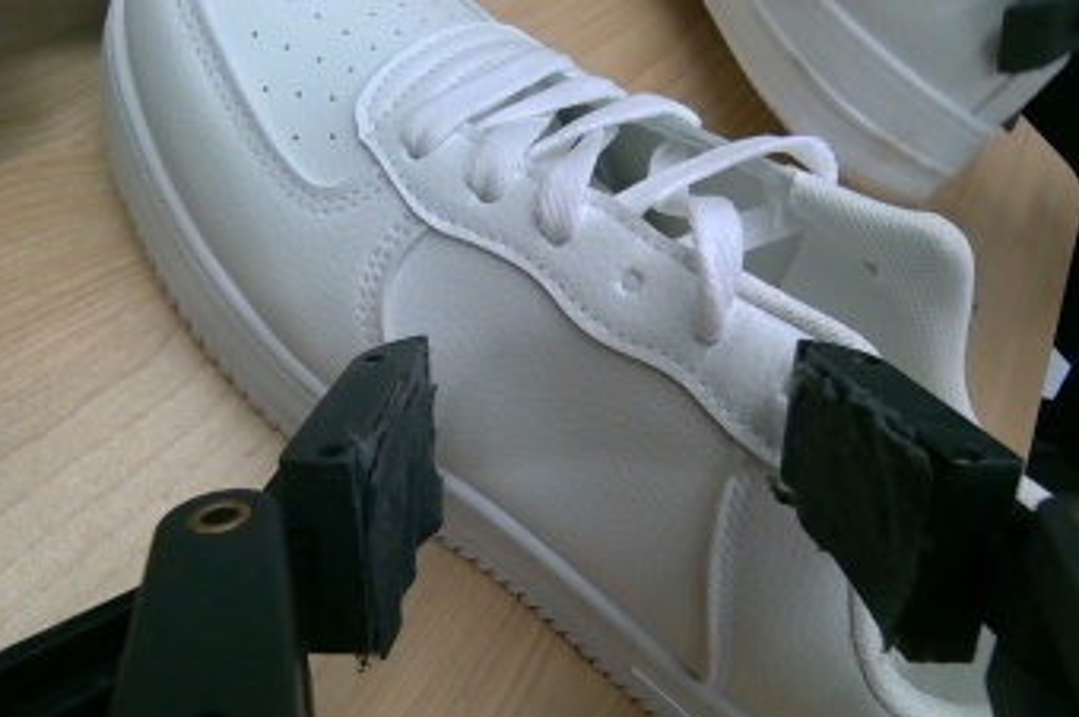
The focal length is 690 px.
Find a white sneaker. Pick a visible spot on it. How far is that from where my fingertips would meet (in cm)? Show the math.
Where the fingertips would meet: pixel (604, 393), depth ~ 11.2 cm
White sneaker: pixel (372, 157), depth ~ 13.5 cm
Forward = object depth - fingertip depth = 13.5 - 11.2 = 2.3 cm
Right of the fingertips ~ -4.3 cm
Down from the fingertips ~ -4.6 cm
Distance = sqrt(forward**2 + right**2 + down**2) = sqrt(2.3**2 + (-4.3)**2 + (-4.6)**2) = 6.7 cm
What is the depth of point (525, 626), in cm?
17.4
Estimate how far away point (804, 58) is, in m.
0.250
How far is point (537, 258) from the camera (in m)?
0.126
